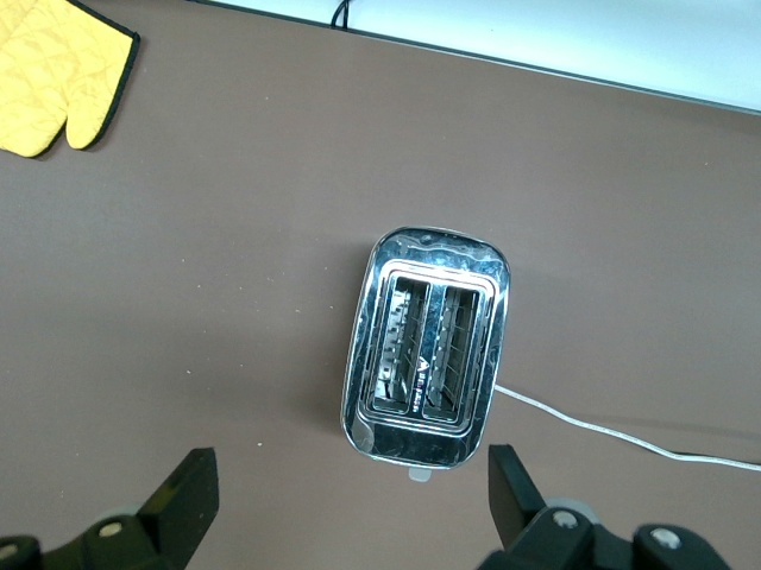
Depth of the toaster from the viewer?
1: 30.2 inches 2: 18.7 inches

2

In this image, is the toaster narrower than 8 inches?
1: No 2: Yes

2

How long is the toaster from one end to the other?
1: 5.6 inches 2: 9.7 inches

2

